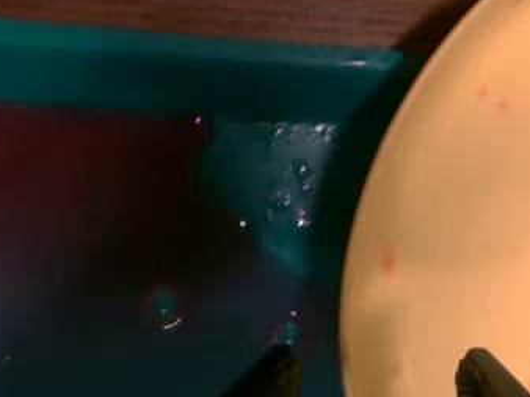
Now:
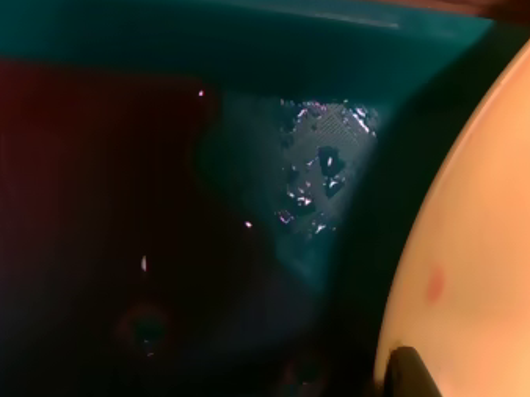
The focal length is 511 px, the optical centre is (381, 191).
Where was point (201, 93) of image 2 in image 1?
[198, 120]
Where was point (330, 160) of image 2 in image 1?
[302, 168]
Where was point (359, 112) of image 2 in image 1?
[321, 128]
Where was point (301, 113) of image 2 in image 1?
[277, 132]
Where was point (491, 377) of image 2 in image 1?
[436, 334]
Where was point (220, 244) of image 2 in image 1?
[218, 238]
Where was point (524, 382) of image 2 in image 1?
[464, 337]
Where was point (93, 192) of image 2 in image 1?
[119, 202]
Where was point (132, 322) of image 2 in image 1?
[154, 301]
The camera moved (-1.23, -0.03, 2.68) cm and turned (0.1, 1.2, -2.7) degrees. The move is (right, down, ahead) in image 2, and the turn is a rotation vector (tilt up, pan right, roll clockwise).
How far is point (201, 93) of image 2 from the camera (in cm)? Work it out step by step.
Same point in image 1: (198, 120)
Lens distortion: small
With the camera's turn undone = (198, 120) rotated by (-0.1, -1.2, 2.7) degrees = (189, 112)
Shift in y = 112 - 93 = 19 px
Pixels from centre = 112 - 191 = -79 px
Depth = (focal length * move down - pixels from centre * move ahead) / shift = (511 * (-0.03) - (-79) * 2.68) / 19 = (-15.33 - (-211.72)) / 19 = 196.39 / 19 = 10.3 cm
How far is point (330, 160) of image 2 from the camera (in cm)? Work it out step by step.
Same point in image 1: (302, 168)
Lens distortion: small
With the camera's turn undone = (302, 168) rotated by (-0.1, -1.2, 2.7) degrees = (292, 165)
Shift in x = 292 - 330 = -38 px
Pixels from centre = 292 - 381 = -89 px
Depth = (focal length * move right - pixels from centre * move ahead) / shift = (511 * (-1.23) - (-89) * 2.68) / (-38) = (-628.53 - (-238.52)) / (-38) = -390.01 / (-38) = 10.3 cm
